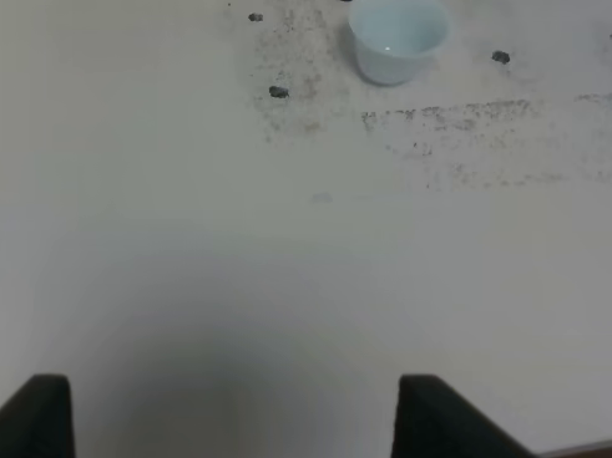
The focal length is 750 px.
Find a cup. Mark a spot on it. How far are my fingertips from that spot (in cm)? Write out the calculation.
Where the fingertips would meet: pixel (240, 400), depth ≈ 12.4 cm
Cup: pixel (400, 24), depth ≈ 44.2 cm
Ahead = object depth - fingertip depth = 44.2 - 12.4 = 31.8 cm
Right of the fingertips ≈ 10.2 cm
Down from the fingertips ≈ -14.2 cm
Distance = √(ahead² + right² + down²) = √(31.8² + 10.2² + (-14.2)²) = 36.3 cm
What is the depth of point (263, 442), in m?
0.328
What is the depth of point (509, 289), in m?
0.375
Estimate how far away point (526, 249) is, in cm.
38.8
